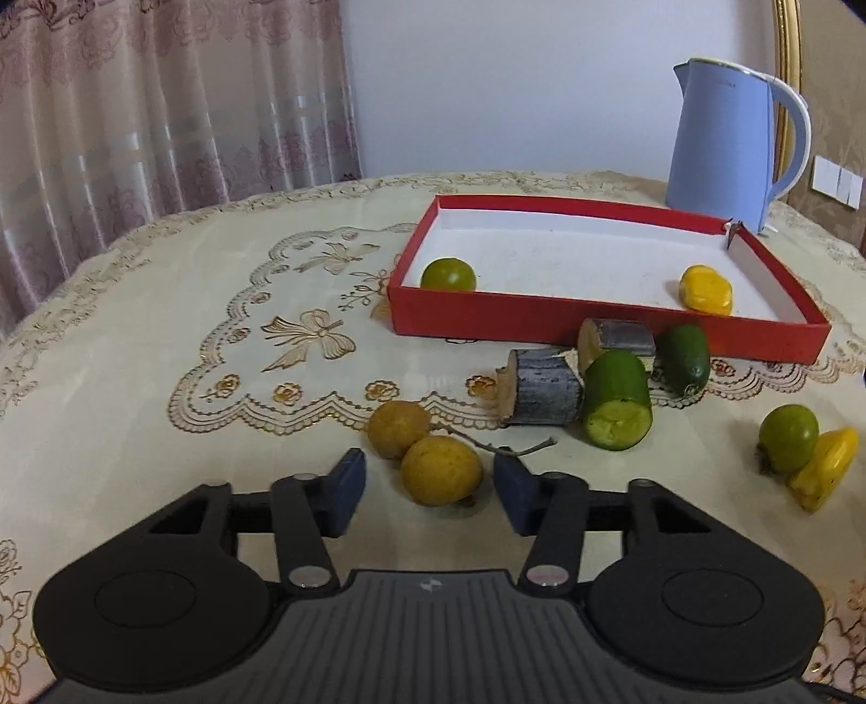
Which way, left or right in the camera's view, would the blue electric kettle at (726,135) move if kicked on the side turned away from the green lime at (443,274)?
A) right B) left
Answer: B) left
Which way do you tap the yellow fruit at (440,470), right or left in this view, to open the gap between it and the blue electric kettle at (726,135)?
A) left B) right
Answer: A) left
